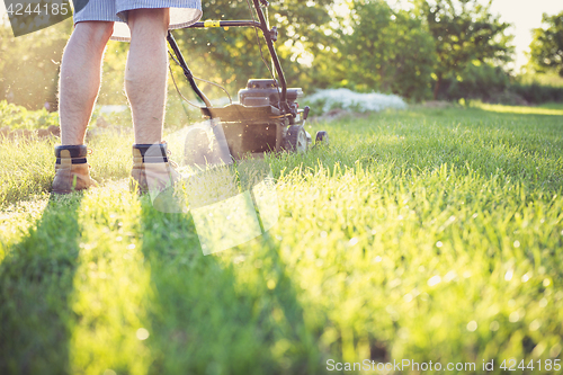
How far back from the spot at pixel [301, 301] is the spot at pixel [145, 18] along the optical axis?
around 603 millimeters
distance from the spot at pixel [255, 315] to the hiking boot at [152, 168]?
around 818 millimeters
Give me the range from the camera to the spot at pixel [255, 285].
around 1009 millimeters
